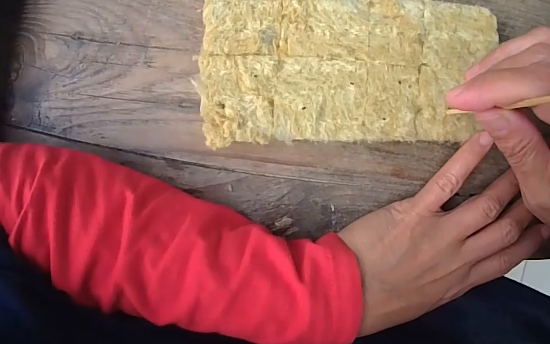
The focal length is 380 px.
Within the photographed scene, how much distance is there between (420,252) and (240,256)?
0.292ft

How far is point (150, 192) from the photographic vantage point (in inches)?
6.98

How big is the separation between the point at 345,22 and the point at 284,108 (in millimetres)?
50

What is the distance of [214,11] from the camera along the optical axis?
167 millimetres

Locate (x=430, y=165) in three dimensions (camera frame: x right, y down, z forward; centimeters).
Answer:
(8.4, -0.2, 19.7)

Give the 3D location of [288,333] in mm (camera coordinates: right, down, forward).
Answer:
(3, 78, 173)

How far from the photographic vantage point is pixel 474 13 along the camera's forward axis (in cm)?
16.4

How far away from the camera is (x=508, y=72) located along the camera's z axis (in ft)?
0.381

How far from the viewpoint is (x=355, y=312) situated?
175mm

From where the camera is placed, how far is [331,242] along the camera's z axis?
0.187 metres

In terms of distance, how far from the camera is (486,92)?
12.2 cm

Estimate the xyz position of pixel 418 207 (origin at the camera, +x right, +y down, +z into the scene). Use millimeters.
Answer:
(72, 19, 184)

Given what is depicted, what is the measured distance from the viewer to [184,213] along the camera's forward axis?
0.179 m

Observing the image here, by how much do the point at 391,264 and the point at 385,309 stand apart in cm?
2.5

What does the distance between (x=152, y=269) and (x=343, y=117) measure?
114 mm

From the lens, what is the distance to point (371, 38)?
0.168 m

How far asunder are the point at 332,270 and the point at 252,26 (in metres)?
0.120

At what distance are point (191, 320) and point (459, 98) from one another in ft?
0.508
